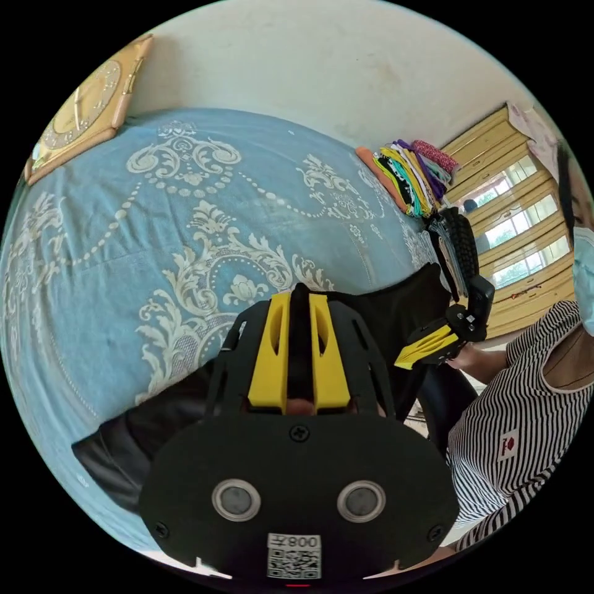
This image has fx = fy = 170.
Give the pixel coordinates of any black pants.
(383, 310)
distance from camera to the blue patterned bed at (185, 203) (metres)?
0.218 m.
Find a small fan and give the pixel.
Not in view.
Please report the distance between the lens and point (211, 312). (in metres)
0.202 m.
